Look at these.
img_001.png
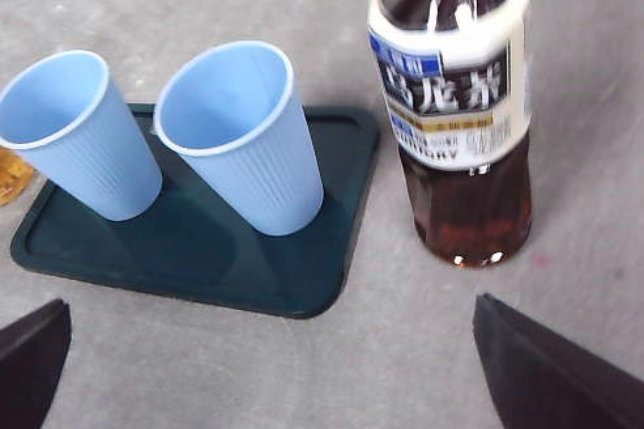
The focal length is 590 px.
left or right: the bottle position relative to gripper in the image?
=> Right
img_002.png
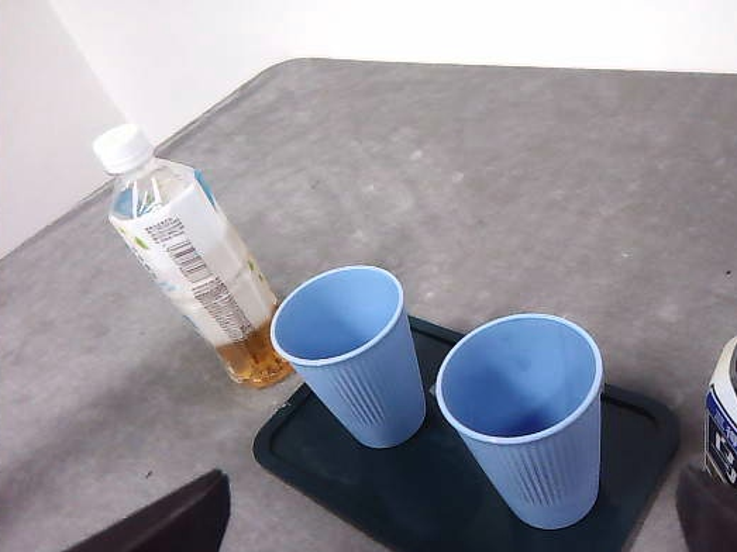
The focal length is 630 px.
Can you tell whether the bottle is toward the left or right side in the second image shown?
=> Left
